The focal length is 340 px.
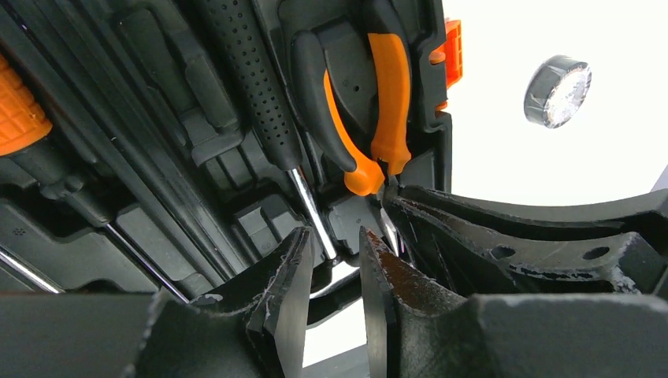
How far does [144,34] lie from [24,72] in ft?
0.129

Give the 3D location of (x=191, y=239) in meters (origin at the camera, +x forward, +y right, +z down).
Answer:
(0.165, -0.070, 0.020)

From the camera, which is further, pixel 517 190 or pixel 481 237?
pixel 517 190

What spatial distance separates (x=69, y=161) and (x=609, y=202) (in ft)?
0.700

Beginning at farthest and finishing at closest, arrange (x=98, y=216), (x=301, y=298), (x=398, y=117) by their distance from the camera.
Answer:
(x=398, y=117), (x=98, y=216), (x=301, y=298)

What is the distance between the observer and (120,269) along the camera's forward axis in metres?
0.160

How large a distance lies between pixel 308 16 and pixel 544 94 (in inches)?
8.19

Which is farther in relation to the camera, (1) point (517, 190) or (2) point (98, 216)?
(1) point (517, 190)

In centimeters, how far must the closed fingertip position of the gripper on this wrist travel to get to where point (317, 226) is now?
5.8

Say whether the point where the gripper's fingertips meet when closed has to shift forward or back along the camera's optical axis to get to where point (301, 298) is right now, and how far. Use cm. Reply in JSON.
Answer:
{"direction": "back", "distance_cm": 5.1}

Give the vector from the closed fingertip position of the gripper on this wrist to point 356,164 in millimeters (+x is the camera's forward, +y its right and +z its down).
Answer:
(32, 13, -37)

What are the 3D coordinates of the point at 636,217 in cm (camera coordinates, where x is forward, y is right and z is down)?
(11.6, 10.7, 0.6)

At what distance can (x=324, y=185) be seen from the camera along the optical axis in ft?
0.662

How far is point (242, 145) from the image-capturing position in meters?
0.166

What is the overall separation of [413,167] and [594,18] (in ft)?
0.694

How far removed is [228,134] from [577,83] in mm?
275

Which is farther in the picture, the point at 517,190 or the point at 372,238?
the point at 517,190

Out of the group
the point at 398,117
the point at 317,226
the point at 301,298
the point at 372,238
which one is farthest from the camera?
the point at 317,226

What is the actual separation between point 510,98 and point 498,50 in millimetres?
46

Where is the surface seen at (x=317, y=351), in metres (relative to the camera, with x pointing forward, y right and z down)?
(0.311, -0.016, 0.140)

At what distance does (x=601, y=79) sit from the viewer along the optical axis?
1.014ft

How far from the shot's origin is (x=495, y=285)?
0.143 metres

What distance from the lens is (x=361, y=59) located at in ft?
0.569

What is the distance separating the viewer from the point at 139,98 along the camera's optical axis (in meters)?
0.126

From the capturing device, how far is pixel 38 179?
12.9 cm

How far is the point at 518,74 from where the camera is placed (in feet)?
0.833

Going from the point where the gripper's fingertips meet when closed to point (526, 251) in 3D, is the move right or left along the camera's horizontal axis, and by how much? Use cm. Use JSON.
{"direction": "right", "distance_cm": 7.5}
